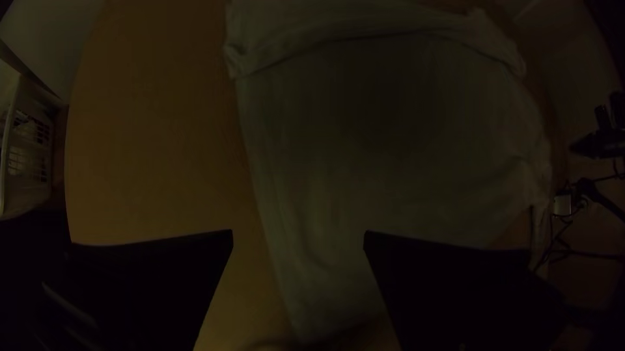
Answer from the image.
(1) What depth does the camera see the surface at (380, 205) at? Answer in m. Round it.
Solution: approximately 0.21 m
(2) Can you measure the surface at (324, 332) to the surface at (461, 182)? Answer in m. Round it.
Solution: approximately 0.23 m
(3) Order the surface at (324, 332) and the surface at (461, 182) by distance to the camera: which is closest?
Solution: the surface at (324, 332)
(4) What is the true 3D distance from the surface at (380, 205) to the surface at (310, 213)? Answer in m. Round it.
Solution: approximately 0.07 m
